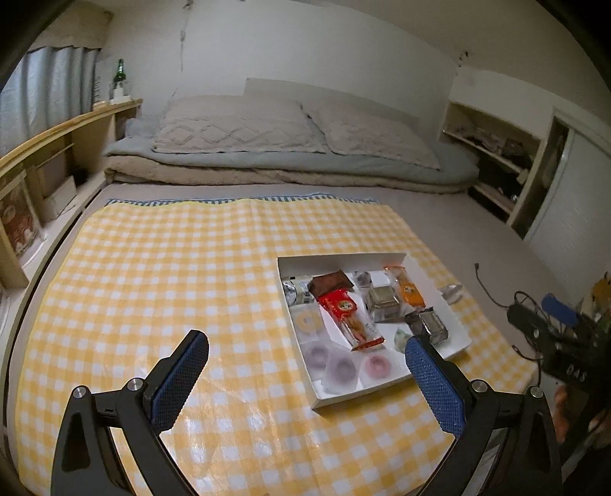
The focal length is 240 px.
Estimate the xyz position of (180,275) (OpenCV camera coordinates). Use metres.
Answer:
(-0.228, 0.018, 0.423)

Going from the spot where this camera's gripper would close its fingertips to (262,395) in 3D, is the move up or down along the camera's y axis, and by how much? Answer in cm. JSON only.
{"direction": "down", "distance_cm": 13.5}

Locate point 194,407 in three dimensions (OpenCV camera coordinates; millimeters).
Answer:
(-138, 183, 258)

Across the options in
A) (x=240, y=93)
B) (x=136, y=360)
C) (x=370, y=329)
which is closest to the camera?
(x=136, y=360)

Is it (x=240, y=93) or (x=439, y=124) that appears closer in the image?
(x=240, y=93)

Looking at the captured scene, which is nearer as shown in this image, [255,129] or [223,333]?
[223,333]

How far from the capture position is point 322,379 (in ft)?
1.03

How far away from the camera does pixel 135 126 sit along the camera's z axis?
2.755ft

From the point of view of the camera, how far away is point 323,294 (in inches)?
17.01

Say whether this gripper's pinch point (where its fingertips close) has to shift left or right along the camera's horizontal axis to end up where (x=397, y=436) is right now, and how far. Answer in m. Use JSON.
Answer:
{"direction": "right", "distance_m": 0.131}

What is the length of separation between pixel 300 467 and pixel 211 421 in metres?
0.12

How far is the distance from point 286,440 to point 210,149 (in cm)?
99.7

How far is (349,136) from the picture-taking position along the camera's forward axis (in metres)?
1.02

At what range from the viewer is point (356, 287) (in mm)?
454

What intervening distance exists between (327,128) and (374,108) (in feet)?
1.86

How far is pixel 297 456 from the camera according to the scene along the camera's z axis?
0.23 metres

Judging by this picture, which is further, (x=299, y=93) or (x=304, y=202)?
(x=299, y=93)

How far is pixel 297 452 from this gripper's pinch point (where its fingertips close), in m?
0.22

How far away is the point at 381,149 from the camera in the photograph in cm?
105.0

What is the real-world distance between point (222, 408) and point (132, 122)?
1287 mm

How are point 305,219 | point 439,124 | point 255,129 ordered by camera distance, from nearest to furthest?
point 305,219 → point 255,129 → point 439,124

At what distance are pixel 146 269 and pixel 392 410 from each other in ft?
1.60

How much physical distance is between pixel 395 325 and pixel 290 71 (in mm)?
1406

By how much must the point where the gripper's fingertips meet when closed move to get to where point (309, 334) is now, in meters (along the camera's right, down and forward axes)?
(0.013, 0.071, 0.238)

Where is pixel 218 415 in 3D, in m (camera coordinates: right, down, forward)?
(-0.105, 0.190, 0.258)

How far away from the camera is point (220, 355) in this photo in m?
0.32

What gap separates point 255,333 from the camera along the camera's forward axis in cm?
36.1
